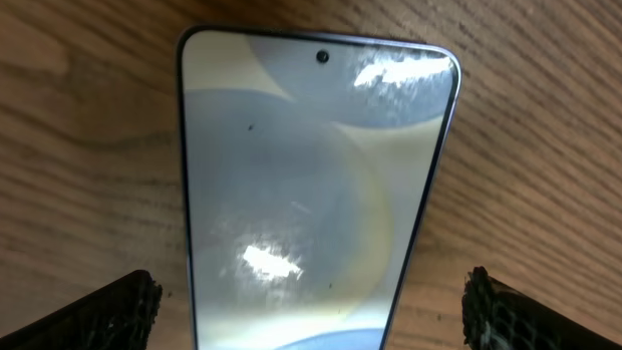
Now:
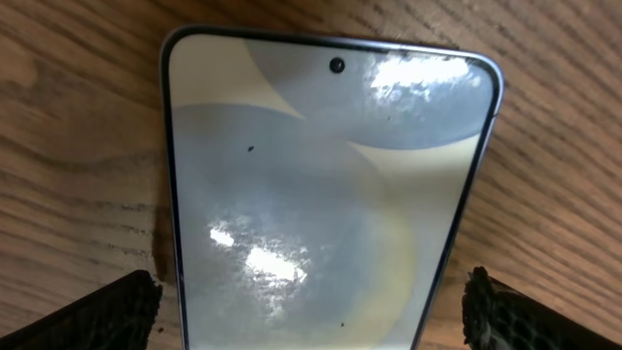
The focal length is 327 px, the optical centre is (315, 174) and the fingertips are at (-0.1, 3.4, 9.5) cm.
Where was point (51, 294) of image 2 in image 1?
[74, 260]
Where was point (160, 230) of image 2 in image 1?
[171, 202]
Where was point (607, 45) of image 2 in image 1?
[550, 41]
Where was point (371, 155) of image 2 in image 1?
[352, 135]
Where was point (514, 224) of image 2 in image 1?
[478, 196]
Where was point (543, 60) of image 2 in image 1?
[497, 54]
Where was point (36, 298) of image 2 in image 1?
[61, 265]
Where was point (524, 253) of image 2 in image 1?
[489, 223]
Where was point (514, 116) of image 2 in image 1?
[475, 102]
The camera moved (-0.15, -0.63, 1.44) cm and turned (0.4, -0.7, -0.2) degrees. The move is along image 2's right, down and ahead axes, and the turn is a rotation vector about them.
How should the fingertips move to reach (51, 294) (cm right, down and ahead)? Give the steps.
Match in image 1: (74, 260)
Lens distortion: small
With the camera's turn undone = (74, 260) rotated by (-0.4, 0.7, 0.2) degrees = (79, 261)
Parallax in y = 261 - 294 = -33 px
Pixels from centre = 261 - 174 = 87 px
Depth = (focal length · move down - pixels from centre · move ahead) / parallax = (327 · (-0.63) - 87 · 1.44) / (-33) = (-206.01 - 125.28) / (-33) = -331.29 / (-33) = 10.0 cm
Right of the camera = (x - centre x) · depth / focal length = (51 - 315) · 10.0 / 327 = -8.1 cm
Down from the camera = (y - centre y) · depth / focal length = (294 - 174) · 10.0 / 327 = 3.7 cm
Offset = (right, down, depth) - fingertips = (-8.1, 3.7, 10.0) - (-0.1, 3.4, 9.5) = (-8.0, 0.3, 0.5) cm
If I closed now, would that point be between the fingertips? no
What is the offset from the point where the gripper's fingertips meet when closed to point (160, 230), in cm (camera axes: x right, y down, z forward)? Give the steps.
Match in image 1: (171, 202)
Lens distortion: small
With the camera's turn undone = (171, 202) rotated by (-0.4, 0.7, 0.2) degrees = (176, 204)
Parallax in y = 204 - 230 = -26 px
Pixels from centre = 204 - 174 = 30 px
Depth = (focal length · move down - pixels from centre · move ahead) / parallax = (327 · (-0.63) - 30 · 1.44) / (-26) = (-206.01 - 43.2) / (-26) = -249.21 / (-26) = 9.6 cm
Right of the camera = (x - centre x) · depth / focal length = (160 - 315) · 9.6 / 327 = -4.6 cm
Down from the camera = (y - centre y) · depth / focal length = (230 - 174) · 9.6 / 327 = 1.6 cm
Offset = (right, down, depth) - fingertips = (-4.6, 1.6, 9.6) - (-0.1, 3.4, 9.5) = (-4.5, -1.8, 0.1) cm
If I closed now, would that point be between the fingertips? maybe
